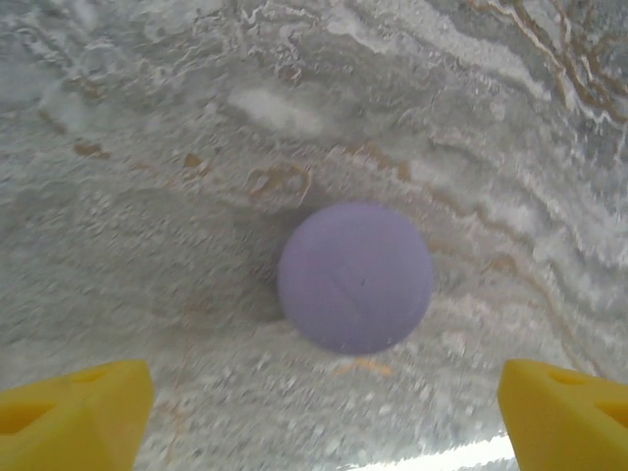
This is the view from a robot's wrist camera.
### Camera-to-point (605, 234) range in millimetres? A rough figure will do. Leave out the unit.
147

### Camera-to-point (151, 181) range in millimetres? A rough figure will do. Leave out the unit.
131

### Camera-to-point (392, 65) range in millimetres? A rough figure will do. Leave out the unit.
139

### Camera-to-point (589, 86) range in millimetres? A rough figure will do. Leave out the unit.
146

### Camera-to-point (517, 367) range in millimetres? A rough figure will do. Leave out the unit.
83

